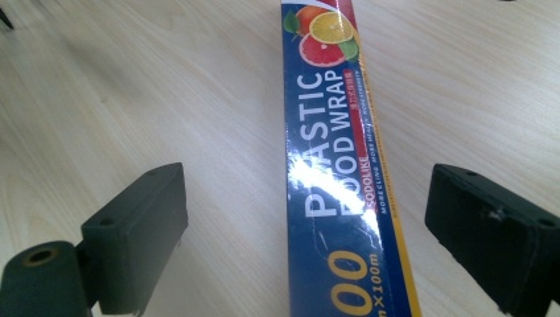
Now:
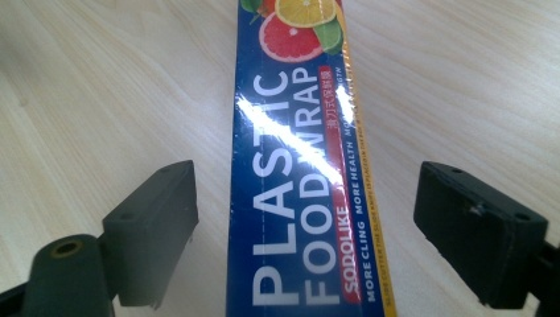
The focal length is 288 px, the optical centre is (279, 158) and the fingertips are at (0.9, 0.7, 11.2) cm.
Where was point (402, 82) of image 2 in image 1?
[402, 89]
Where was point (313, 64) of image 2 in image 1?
[339, 68]
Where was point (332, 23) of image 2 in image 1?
[351, 41]
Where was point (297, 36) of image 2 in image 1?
[327, 49]
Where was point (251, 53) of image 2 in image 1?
[294, 60]
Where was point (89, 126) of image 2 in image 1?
[156, 118]
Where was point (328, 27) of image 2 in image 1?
[348, 43]
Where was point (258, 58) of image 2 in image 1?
[299, 64]
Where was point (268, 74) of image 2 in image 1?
[307, 74]
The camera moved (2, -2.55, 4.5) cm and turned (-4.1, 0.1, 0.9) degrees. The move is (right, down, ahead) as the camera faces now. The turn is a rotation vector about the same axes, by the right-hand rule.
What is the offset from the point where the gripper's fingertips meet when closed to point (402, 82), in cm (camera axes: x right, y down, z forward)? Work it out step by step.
Match in image 1: (402, 89)
Lens distortion: small
Corrected for the turn = (402, 89) rotated by (4.1, -0.1, -0.9) degrees = (403, 65)
Parallax in y = 65 - 82 = -17 px
Pixels from centre = 65 - 158 = -93 px
Depth = (focal length * move down - pixels from centre * move ahead) / parallax = (288 * (-2.55) - (-93) * 4.5) / (-17) = (-734.4 - (-418.5)) / (-17) = -315.9 / (-17) = 18.6 cm
Right of the camera = (x - centre x) * depth / focal length = (402 - 279) * 18.6 / 288 = 7.9 cm
Down from the camera = (y - centre y) * depth / focal length = (82 - 158) * 18.6 / 288 = -4.9 cm
From the fingertips = (right, down, depth) - fingertips = (7.9, -4.9, 18.6) - (0.9, 0.7, 11.2) = (7.0, -5.6, 7.4) cm
Between the fingers? no
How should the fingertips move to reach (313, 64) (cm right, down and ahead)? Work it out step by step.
Match in image 1: (339, 68)
Lens distortion: small
Corrected for the turn = (339, 68) rotated by (4.1, -0.1, -0.9) degrees = (338, 44)
Parallax in x = 338 - 313 = 25 px
Pixels from centre = 338 - 279 = 59 px
Depth = (focal length * move right - pixels from centre * move ahead) / parallax = (288 * 2 - 59 * 4.5) / 25 = (576 - 265.5) / 25 = 310.5 / 25 = 12.4 cm
Right of the camera = (x - centre x) * depth / focal length = (313 - 279) * 12.4 / 288 = 1.5 cm
Down from the camera = (y - centre y) * depth / focal length = (64 - 158) * 12.4 / 288 = -4.0 cm
From the fingertips = (right, down, depth) - fingertips = (1.5, -4.0, 12.4) - (0.9, 0.7, 11.2) = (0.6, -4.7, 1.2) cm
Between the fingers? no
